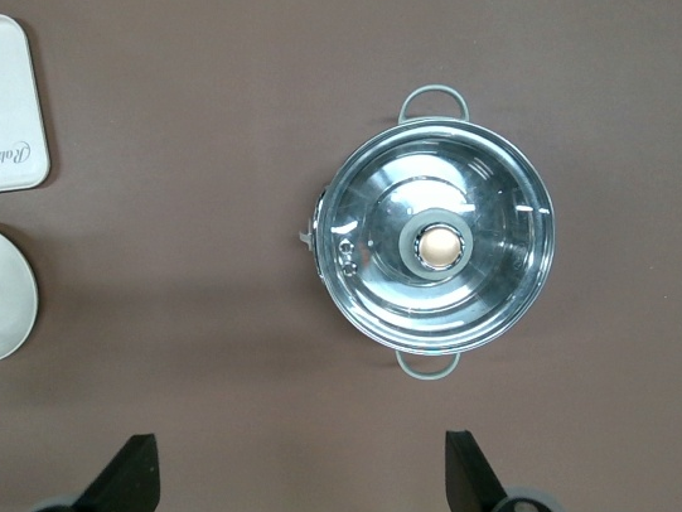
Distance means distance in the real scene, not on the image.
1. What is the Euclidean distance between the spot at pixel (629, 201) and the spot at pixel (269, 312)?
Between the spot at pixel (629, 201) and the spot at pixel (269, 312), the distance is 48cm.
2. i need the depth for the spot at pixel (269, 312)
The spot at pixel (269, 312) has a depth from the camera of 65cm.
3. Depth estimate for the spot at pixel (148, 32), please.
From the viewpoint of this photo, the spot at pixel (148, 32) is 62cm away.
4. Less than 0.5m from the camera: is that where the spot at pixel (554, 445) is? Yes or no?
No.
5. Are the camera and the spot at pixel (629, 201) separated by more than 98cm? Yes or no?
No.
